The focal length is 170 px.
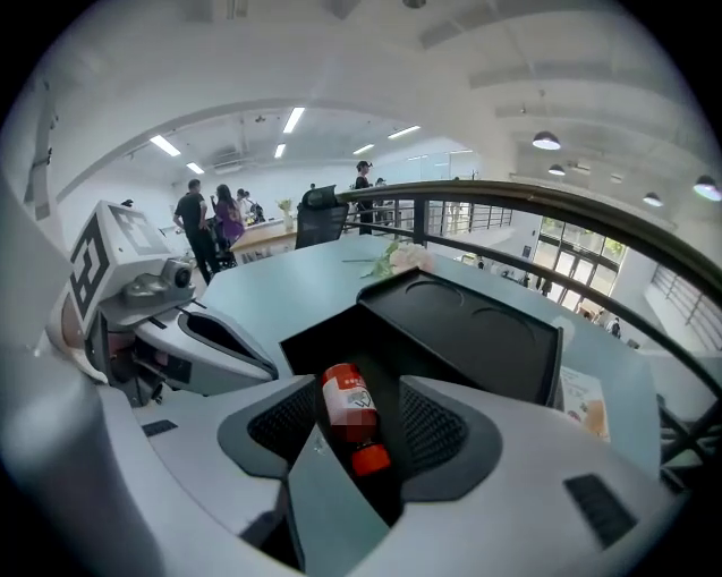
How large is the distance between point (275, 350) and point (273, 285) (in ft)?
0.889

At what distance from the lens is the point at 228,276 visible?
580 mm

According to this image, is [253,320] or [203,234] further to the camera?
[203,234]

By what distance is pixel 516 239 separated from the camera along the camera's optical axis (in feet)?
15.866

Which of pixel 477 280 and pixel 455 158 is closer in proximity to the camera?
pixel 477 280

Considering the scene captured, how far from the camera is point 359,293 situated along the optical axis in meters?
0.238

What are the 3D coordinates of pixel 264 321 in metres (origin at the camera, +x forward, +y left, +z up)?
(0.324, 0.199, -0.068)

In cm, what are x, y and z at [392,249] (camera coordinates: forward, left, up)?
(44.2, -8.4, 10.2)

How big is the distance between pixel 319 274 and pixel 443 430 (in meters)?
0.489

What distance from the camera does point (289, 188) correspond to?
445.2cm

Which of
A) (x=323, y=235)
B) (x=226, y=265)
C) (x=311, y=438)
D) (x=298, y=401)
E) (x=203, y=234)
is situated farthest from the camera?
(x=226, y=265)

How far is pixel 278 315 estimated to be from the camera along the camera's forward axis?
34.0cm

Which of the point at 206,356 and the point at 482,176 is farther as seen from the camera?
the point at 482,176

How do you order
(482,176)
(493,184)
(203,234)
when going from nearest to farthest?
(493,184) → (203,234) → (482,176)

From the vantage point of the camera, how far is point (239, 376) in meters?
0.096

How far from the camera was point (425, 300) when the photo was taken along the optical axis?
222mm

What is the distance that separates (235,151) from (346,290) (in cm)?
610.9

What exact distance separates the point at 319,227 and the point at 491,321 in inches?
50.10

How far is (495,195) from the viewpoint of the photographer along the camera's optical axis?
1.325 ft

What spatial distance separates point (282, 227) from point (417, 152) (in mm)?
4639

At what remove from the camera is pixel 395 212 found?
7.967 feet

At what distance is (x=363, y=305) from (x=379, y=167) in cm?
604.5

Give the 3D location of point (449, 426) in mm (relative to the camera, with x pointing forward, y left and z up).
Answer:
(50, -33, -52)
